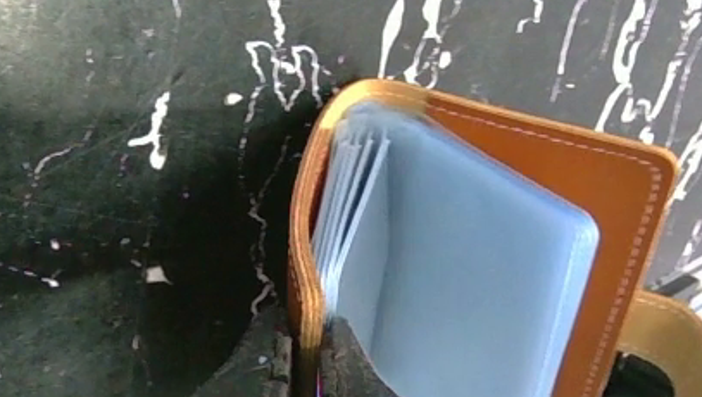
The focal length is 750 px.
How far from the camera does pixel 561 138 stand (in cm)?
16.8

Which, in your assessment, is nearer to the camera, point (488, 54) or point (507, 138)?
point (507, 138)

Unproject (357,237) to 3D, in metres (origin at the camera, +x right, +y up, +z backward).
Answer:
(0.001, -0.009, -0.171)

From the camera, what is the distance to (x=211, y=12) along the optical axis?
0.479 ft

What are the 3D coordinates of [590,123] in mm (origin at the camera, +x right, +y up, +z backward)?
(93, 29, -296)

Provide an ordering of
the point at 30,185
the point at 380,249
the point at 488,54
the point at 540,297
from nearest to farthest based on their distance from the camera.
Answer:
1. the point at 30,185
2. the point at 540,297
3. the point at 380,249
4. the point at 488,54

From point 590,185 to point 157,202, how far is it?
95 millimetres

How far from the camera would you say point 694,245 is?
500 mm

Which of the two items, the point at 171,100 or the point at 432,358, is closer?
the point at 171,100

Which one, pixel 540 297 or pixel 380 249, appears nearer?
pixel 540 297

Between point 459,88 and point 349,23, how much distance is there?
5.6 cm

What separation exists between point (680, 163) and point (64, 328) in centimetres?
34.3

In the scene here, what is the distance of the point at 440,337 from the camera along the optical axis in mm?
170

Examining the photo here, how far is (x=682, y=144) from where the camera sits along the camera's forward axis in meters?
0.39

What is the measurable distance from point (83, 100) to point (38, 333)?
0.164 feet

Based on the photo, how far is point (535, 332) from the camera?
0.16 metres

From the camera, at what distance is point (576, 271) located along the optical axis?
0.495 ft

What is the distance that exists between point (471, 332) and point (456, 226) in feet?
0.08

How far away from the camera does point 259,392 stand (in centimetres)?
9.8

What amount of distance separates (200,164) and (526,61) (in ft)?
0.41

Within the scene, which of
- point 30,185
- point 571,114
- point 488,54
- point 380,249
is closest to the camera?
point 30,185

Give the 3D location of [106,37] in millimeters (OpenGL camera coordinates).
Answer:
(-43, 28, -132)

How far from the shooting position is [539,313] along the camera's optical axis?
0.508 feet
